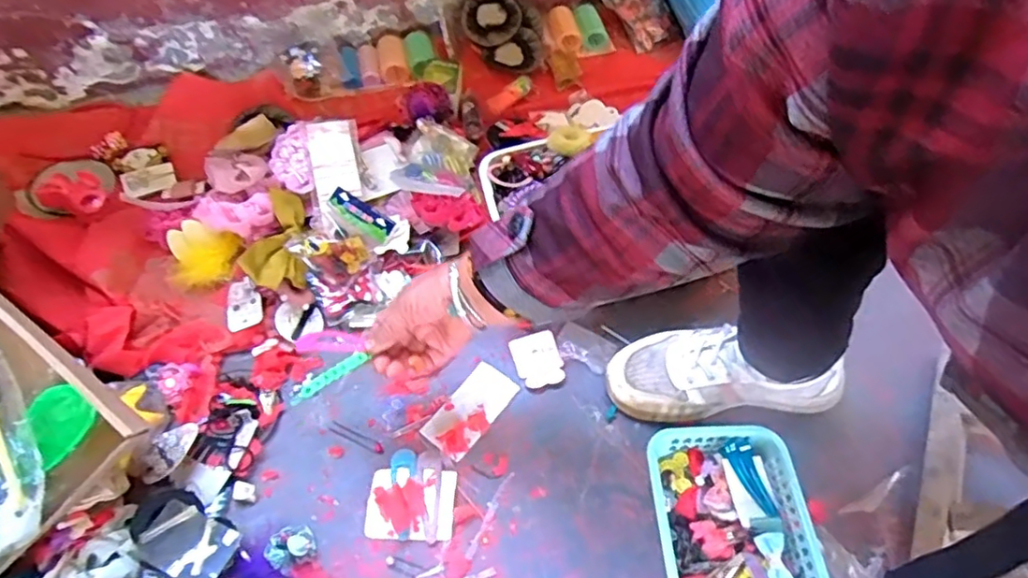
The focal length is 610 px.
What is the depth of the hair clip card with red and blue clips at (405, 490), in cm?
57.2
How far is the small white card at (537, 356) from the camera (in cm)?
66.2
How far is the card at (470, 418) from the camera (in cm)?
62.8
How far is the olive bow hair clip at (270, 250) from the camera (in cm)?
68.5
